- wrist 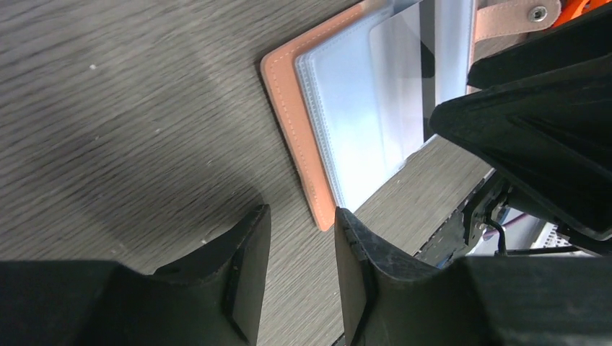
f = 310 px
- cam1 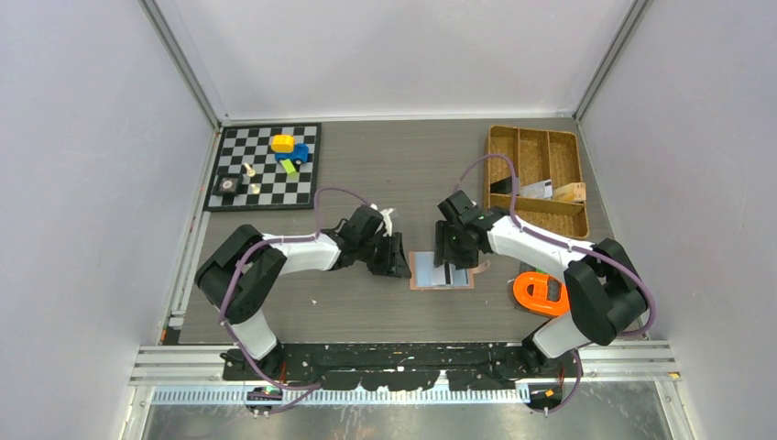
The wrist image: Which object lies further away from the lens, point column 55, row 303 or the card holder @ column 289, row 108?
the card holder @ column 289, row 108

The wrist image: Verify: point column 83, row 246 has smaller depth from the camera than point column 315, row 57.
yep

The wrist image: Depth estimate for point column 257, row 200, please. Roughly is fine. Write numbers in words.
fifteen centimetres

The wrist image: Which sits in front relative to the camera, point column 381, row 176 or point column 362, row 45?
point column 362, row 45

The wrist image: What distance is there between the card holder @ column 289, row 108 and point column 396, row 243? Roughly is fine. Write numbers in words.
eighteen centimetres

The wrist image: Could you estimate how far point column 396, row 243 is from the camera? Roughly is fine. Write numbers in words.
twenty-six centimetres

